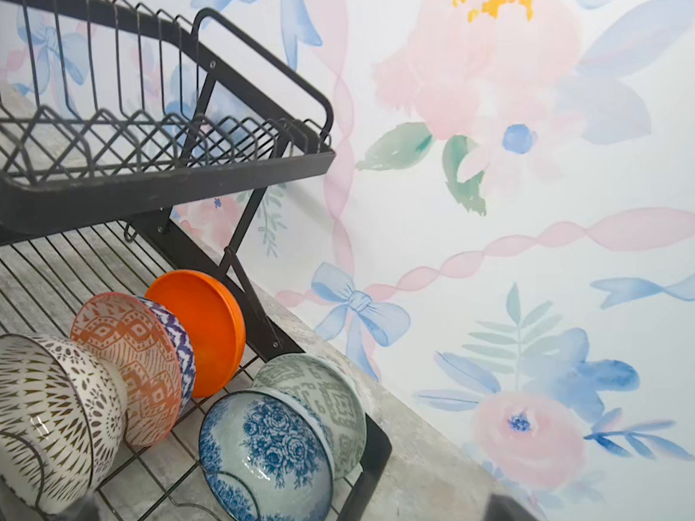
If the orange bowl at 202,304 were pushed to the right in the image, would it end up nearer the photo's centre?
yes
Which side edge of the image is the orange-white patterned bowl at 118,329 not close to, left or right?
right
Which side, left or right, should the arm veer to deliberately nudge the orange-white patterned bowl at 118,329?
left
